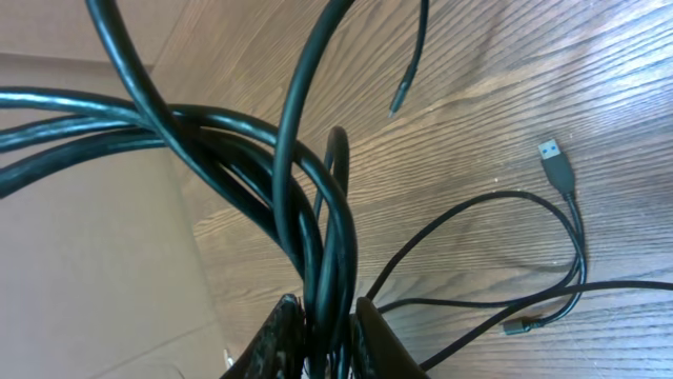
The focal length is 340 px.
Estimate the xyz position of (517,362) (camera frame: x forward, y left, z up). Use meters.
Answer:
(0.314, -0.172, -0.163)

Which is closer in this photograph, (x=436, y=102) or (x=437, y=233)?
(x=436, y=102)

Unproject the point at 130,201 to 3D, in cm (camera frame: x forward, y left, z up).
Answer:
(75.5, 45.1, -3.1)

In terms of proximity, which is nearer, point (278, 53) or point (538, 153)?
point (538, 153)

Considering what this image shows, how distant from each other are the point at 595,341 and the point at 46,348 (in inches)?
32.17

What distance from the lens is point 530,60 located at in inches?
10.29

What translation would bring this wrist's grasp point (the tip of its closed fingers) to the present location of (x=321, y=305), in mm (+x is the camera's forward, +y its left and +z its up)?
(-8, 3, 5)

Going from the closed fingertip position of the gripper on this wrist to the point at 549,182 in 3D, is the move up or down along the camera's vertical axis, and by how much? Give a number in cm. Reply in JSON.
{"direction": "up", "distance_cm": 3.9}

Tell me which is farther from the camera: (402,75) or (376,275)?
(376,275)

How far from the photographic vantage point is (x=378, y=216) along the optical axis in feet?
1.31

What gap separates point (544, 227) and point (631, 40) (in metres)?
0.14

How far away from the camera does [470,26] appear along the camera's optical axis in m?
0.29

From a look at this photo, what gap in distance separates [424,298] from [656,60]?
278 mm

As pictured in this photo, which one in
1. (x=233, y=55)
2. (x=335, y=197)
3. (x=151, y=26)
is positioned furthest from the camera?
(x=151, y=26)

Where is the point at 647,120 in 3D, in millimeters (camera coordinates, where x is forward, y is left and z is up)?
(222, -206, 44)

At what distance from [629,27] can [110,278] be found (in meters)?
0.86

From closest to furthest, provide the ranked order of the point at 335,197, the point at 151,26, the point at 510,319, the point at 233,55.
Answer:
the point at 335,197
the point at 510,319
the point at 233,55
the point at 151,26

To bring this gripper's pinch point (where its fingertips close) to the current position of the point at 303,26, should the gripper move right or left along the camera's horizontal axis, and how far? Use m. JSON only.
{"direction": "left", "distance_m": 0.037}

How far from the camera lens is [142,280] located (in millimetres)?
730

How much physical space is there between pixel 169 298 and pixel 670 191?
0.83 m

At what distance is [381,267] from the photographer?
40.9 centimetres

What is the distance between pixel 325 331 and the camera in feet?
0.29

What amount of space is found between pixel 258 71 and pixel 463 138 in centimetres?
32.9

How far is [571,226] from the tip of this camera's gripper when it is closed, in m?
0.25

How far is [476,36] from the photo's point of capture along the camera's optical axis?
0.28 m

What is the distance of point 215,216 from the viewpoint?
0.70 m

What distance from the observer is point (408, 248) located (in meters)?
0.38
